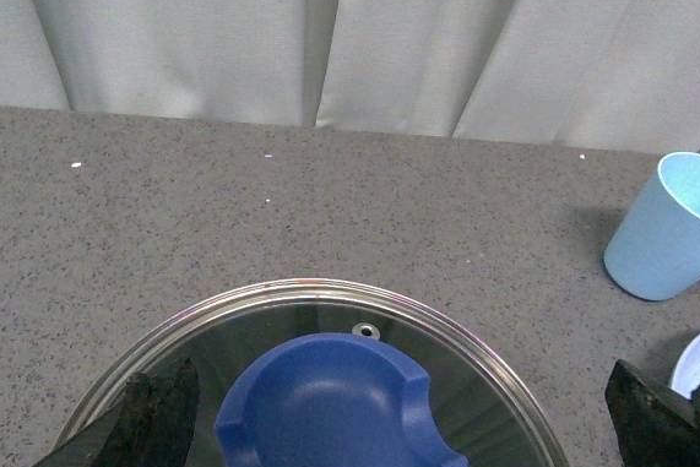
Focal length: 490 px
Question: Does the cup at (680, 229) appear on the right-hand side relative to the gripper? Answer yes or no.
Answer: Yes

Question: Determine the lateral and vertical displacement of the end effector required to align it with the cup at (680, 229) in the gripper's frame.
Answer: It's 19.2 centimeters to the right and 5.1 centimeters down.

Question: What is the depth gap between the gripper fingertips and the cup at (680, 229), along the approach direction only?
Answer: 19.6 centimeters more.

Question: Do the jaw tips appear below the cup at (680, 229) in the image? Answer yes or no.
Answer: Yes.

